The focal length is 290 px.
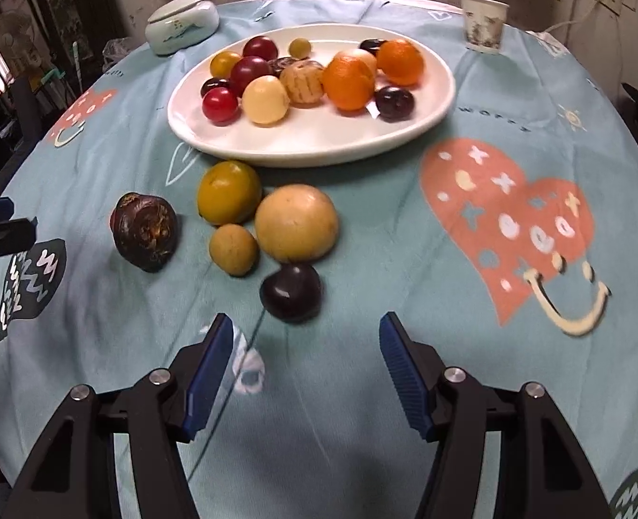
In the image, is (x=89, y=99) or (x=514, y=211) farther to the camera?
(x=89, y=99)

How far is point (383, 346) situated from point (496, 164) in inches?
6.55

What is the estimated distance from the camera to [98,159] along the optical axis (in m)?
0.237

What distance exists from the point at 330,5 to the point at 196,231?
0.507m

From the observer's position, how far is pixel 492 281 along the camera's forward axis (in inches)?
5.84

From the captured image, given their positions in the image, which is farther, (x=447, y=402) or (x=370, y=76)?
(x=370, y=76)

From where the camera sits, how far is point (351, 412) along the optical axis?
0.127 m

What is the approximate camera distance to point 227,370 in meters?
0.140

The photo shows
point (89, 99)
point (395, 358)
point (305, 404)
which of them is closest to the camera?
point (395, 358)

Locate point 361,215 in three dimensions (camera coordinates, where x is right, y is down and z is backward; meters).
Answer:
(0.025, -0.026, -0.174)

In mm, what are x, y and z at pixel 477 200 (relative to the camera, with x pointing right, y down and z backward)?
(106, -38, -171)

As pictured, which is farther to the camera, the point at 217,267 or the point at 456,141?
the point at 456,141

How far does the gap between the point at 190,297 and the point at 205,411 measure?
9.6 cm

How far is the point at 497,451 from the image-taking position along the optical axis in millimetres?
105

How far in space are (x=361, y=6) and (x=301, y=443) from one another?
600 mm

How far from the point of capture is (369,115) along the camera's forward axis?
0.211 metres

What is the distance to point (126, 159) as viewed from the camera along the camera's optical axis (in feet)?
0.749

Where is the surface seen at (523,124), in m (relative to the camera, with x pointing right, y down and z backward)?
(0.194, -0.122, -0.202)

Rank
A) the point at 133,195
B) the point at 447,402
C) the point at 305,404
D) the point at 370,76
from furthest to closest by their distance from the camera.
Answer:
1. the point at 370,76
2. the point at 133,195
3. the point at 305,404
4. the point at 447,402

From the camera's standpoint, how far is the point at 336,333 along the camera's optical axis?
0.146 m

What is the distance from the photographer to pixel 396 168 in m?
0.187

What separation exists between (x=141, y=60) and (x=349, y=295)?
555mm

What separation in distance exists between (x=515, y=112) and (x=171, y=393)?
33.0cm
